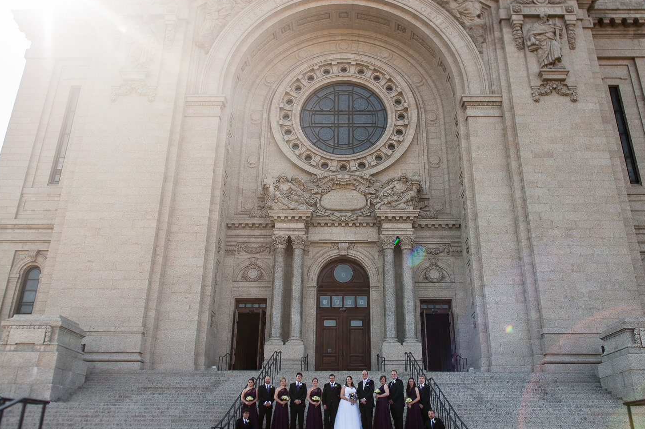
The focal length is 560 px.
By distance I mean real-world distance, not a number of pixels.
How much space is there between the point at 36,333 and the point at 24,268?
742cm

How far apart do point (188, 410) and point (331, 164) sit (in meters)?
11.9

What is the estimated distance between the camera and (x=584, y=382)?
14.9 meters

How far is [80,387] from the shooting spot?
14.6 meters

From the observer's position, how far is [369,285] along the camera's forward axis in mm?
20099

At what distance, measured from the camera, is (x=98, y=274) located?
677 inches

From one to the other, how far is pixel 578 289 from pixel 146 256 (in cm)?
1326

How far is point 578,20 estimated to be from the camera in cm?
2063

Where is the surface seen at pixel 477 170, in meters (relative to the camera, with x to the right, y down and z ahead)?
(5.31, -1.50, 18.89)

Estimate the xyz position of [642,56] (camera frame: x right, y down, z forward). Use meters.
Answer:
(13.05, -6.46, 22.30)

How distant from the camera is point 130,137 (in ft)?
62.8

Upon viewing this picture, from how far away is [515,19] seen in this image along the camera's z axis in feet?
67.1

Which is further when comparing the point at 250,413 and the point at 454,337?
the point at 454,337

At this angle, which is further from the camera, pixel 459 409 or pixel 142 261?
pixel 142 261

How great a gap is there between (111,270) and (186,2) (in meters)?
10.6

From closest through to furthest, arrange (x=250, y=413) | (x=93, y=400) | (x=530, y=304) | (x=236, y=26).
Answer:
(x=250, y=413), (x=93, y=400), (x=530, y=304), (x=236, y=26)

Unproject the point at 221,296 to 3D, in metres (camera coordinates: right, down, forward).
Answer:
(-3.52, 2.85, 19.52)

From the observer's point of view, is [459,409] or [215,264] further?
[215,264]

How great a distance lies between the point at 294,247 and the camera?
64.5 feet

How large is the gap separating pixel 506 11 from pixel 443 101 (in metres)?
4.05

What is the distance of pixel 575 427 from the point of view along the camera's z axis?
11437 mm

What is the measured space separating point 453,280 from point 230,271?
802 cm

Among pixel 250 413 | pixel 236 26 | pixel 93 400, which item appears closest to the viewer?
pixel 250 413
